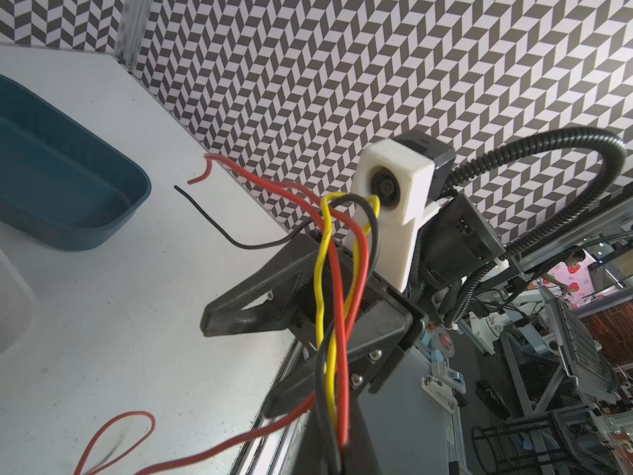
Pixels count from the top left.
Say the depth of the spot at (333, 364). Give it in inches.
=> 3.2 inches
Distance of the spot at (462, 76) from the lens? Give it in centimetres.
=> 54.6 centimetres
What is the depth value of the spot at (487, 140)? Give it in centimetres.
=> 57.0 centimetres
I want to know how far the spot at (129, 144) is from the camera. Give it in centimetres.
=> 61.5 centimetres
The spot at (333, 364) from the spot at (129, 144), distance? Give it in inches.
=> 27.9 inches
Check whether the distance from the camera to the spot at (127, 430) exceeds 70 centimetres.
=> No
